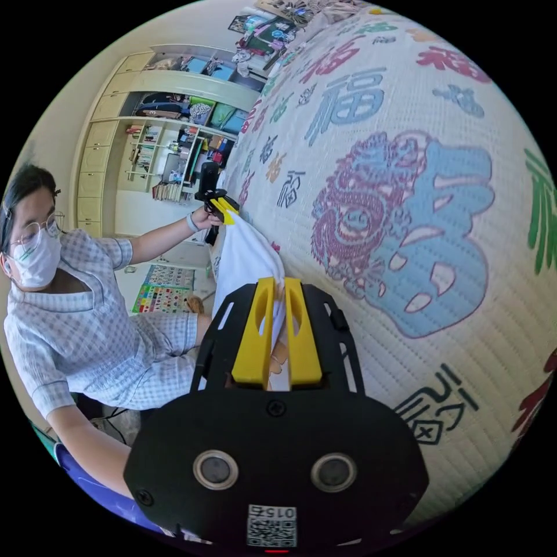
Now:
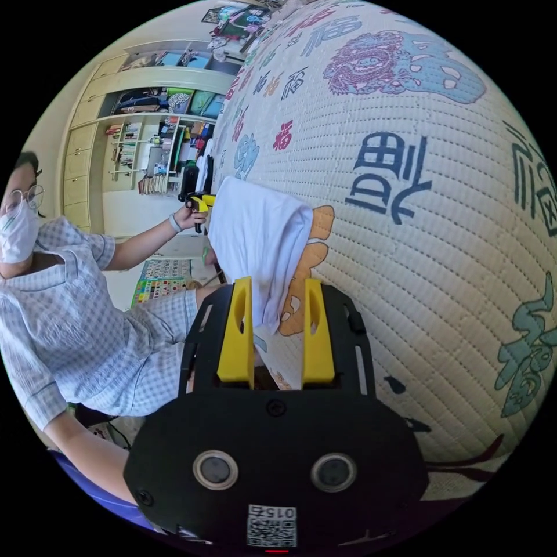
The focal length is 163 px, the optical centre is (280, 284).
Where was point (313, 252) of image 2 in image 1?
[276, 366]
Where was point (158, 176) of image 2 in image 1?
[173, 184]
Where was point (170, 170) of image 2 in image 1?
[185, 180]
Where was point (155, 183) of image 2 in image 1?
[169, 191]
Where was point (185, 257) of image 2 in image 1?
[189, 267]
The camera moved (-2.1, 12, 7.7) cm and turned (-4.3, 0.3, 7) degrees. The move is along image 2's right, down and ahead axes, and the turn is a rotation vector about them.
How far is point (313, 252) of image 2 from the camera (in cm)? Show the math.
Same point in image 1: (276, 366)
Lens distortion: too large to triangulate
Depth ≈ 13.2 cm
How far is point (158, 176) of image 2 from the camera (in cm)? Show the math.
Same point in image 1: (173, 184)
Lens distortion: too large to triangulate
Depth ≈ 142.1 cm
